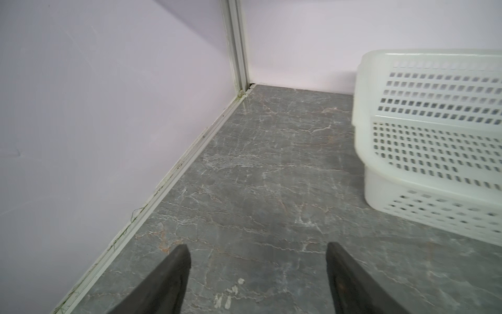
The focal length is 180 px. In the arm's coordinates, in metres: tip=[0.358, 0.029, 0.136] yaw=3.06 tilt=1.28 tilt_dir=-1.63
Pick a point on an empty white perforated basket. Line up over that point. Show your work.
Empty white perforated basket: at (434, 135)
Going straight down, the gripper lands at: (264, 302)
Gap right in the picture ≈ 0.291 m
Gap up in the picture ≈ 0.192 m
Picture right, in the arm's axes = (cos(yaw), sin(yaw)) = (cos(3.06), sin(3.06)) = (-0.997, 0.082)
Picture up, in the arm's axes = (-sin(yaw), cos(yaw)) = (-0.082, -0.997)
Move = gap right * picture right + gap up * picture up = 0.291 * (-0.997, 0.082) + 0.192 * (-0.082, -0.997) = (-0.306, -0.168) m
Goal = tip + move = (0.358, 0.029) + (-0.306, -0.168) = (0.052, -0.139) m
Distance to move = sqrt((-0.306)^2 + (-0.168)^2) = 0.349 m
Lined up before the move (within 0.02 m)? 0.349 >= 0.02, so no
